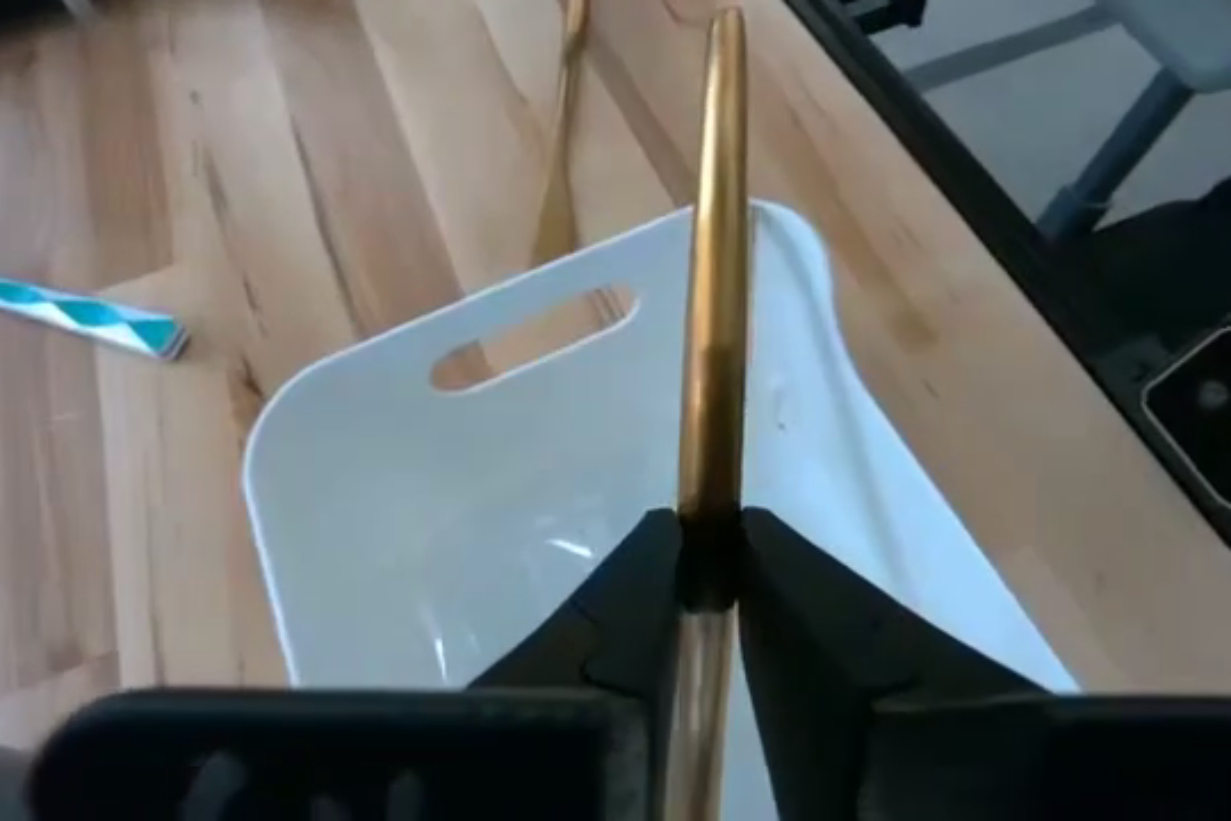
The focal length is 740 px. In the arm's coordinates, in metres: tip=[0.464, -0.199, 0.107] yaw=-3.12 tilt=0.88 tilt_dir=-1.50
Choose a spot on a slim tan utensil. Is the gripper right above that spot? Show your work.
Slim tan utensil: at (555, 236)
Where the gripper would land: (715, 545)
Gap right in the picture ≈ -0.052 m
Gap up in the picture ≈ 0.158 m
Picture right, in the arm's axes = (cos(yaw), sin(yaw)) = (cos(-3.12), sin(-3.12)) = (-1.000, -0.022)
Picture up, in the arm's axes = (-sin(yaw), cos(yaw)) = (0.022, -1.000)
Move = gap right × picture right + gap up × picture up = -0.052 × (-1.000, -0.022) + 0.158 × (0.022, -1.000) = (0.055, -0.157) m
Target = tip + move = (0.464, -0.199) + (0.055, -0.157) = (0.519, -0.356) m
Length of the move = √(0.055² + (-0.157)²) = 0.166 m
Lined up (within 0.02 m)? 0.166 ≥ 0.02, so no
